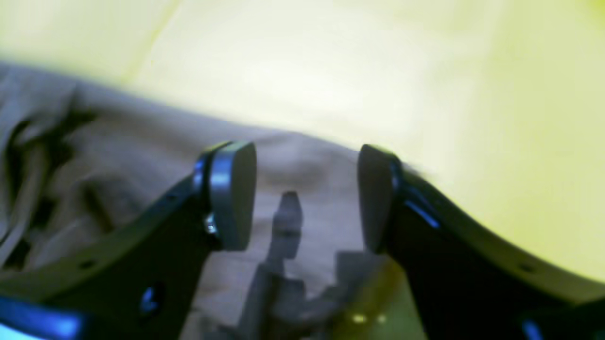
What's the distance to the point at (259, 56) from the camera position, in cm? 21.6
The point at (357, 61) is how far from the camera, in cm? 22.0
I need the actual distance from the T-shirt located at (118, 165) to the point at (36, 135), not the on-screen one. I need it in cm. 5.9
